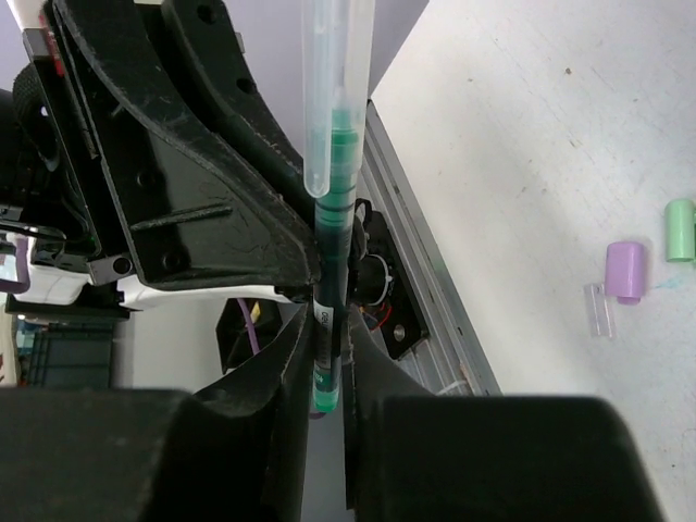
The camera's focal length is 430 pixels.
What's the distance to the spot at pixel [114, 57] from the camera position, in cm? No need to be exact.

Somewhere near 13 cm.

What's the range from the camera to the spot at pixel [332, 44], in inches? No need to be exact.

The depth is 3 in.

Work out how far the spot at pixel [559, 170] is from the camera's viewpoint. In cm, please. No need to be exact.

Roughly 37 cm from the viewpoint.

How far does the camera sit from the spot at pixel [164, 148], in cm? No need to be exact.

14 cm, roughly.

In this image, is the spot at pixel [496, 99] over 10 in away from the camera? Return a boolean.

true

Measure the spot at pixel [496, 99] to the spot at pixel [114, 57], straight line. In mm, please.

Around 394 mm, point to point.

